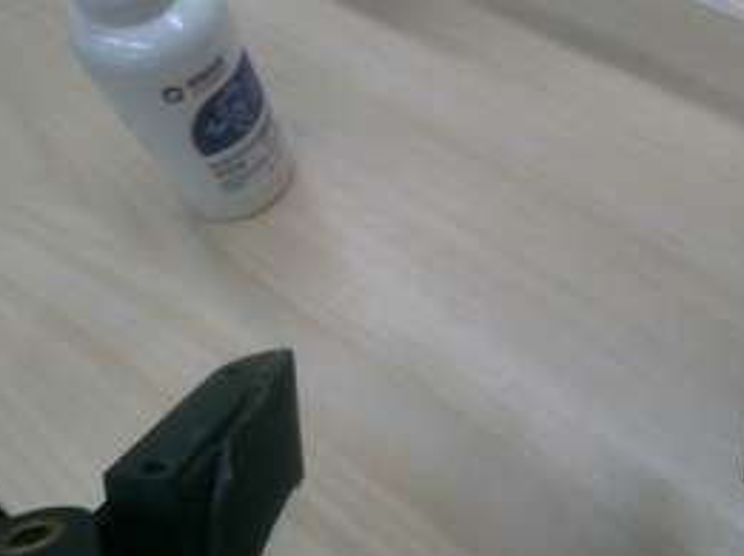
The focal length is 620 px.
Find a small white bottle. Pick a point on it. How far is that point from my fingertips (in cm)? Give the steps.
Where the fingertips would meet: pixel (515, 378), depth ≈ 11.2 cm
Small white bottle: pixel (158, 49), depth ≈ 11.6 cm
Forward = object depth - fingertip depth = 11.6 - 11.2 = 0.4 cm
Right of the fingertips ≈ -6.7 cm
Down from the fingertips ≈ -6.2 cm
Straight-line distance = √(forward² + right² + down²) = √(0.4² + (-6.7)² + (-6.2)²) = 9.1 cm
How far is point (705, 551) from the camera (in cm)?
12.2
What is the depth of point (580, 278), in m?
0.148
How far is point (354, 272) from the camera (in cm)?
15.0
